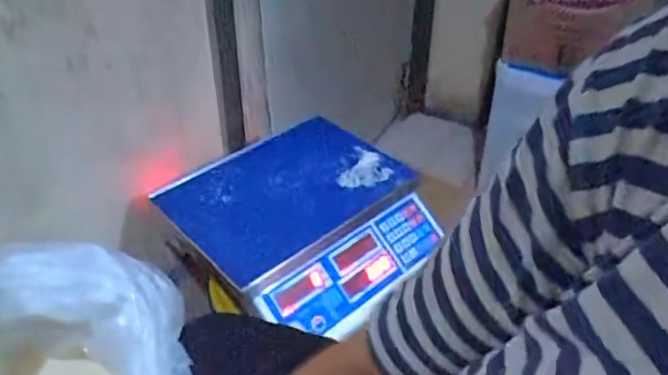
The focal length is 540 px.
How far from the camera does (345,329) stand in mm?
637

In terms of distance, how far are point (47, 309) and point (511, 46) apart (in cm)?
92.6

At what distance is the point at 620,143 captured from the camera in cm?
19.4

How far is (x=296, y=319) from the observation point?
2.067 feet

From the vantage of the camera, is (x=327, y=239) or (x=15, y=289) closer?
(x=15, y=289)

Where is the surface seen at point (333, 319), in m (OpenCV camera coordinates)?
(0.000, 0.155, 0.642)

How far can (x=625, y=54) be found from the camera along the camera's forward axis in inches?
8.24

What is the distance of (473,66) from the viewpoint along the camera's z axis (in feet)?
4.569

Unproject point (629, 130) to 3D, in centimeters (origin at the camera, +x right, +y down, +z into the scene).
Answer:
(10.4, -2.0, 19.1)

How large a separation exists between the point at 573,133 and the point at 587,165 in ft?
0.053

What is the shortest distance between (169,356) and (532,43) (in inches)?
36.51

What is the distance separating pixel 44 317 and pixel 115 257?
0.093m

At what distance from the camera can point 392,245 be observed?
70.6 cm

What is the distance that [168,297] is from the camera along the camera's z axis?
562mm

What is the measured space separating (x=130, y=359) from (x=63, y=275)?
116mm

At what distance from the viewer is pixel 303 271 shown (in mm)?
647

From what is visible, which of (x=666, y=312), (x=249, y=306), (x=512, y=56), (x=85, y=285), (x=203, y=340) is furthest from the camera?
(x=512, y=56)

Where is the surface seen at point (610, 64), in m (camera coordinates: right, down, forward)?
(0.109, -0.048, 0.214)

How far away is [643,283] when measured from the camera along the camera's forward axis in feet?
0.592

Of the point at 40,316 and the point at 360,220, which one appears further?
the point at 360,220

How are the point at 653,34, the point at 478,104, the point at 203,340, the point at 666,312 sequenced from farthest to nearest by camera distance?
1. the point at 478,104
2. the point at 203,340
3. the point at 653,34
4. the point at 666,312

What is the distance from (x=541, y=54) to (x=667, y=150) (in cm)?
104.0

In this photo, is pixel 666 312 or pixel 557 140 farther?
pixel 557 140
